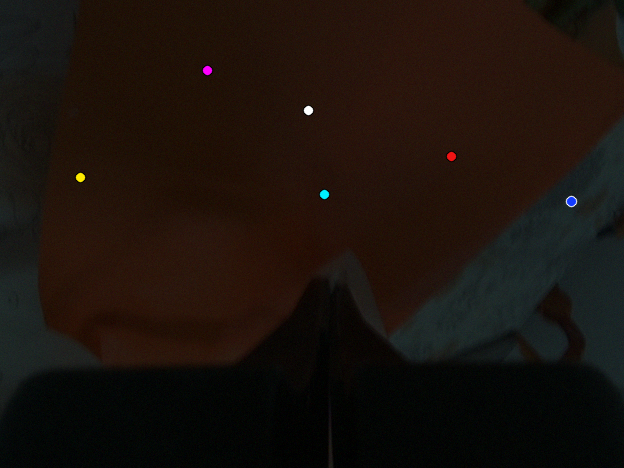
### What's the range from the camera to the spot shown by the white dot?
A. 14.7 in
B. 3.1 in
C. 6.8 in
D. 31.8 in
C

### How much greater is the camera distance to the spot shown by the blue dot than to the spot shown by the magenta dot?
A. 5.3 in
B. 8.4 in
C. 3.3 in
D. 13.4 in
D

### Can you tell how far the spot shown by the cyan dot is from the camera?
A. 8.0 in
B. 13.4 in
A

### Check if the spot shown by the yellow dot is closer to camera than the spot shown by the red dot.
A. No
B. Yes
B

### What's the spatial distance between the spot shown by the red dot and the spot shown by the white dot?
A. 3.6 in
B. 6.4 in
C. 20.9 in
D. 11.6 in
A

